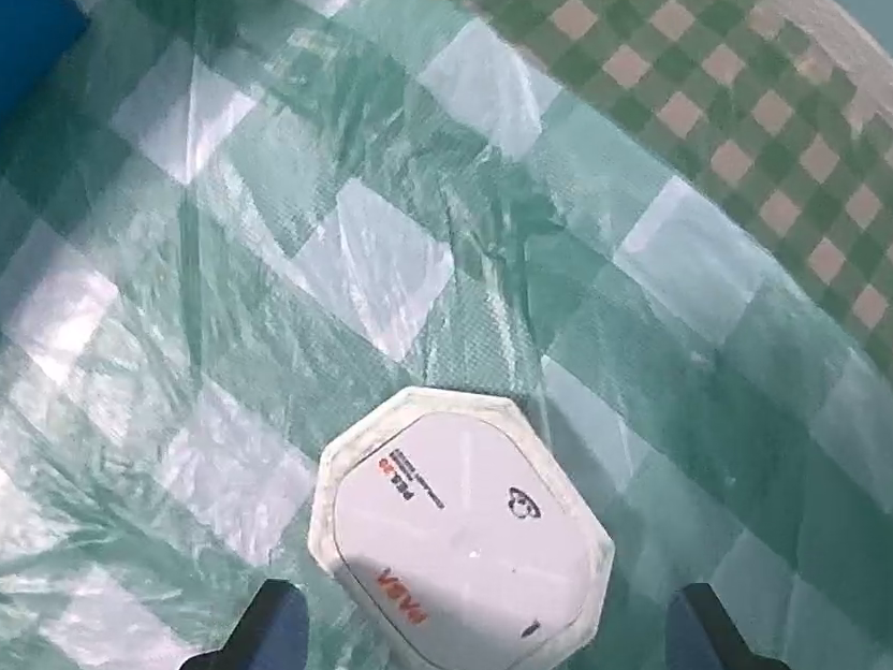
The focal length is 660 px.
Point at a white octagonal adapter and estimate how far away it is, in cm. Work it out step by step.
Pixel: (445, 514)
Edges: (368, 416), (551, 669)
Size in pixels = sqrt((551 - 368)**2 + (669 - 416)**2) = 312 px
Actual size ~ 6.7 cm
Distance = focal length * actual size / size in pixels = 660 * 6.7 / 312 = 14.2 cm
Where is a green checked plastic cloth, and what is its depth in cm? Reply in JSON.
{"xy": [290, 190], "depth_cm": 14.7}
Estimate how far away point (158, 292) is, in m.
0.14
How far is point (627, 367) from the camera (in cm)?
15.6
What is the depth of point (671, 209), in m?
0.15
